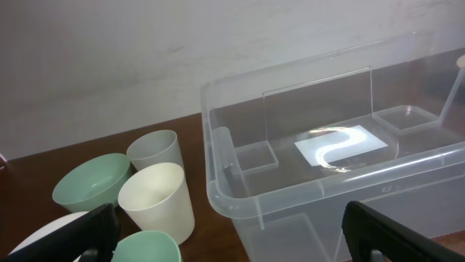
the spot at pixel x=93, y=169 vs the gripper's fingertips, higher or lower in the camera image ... higher
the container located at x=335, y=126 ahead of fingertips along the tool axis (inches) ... 12.9
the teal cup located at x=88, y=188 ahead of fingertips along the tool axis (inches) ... 10.1
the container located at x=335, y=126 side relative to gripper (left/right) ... right
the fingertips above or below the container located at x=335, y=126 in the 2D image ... below
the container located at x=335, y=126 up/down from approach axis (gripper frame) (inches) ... 4.4 down
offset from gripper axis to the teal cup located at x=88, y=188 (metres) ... 0.258 left / 0.201 down
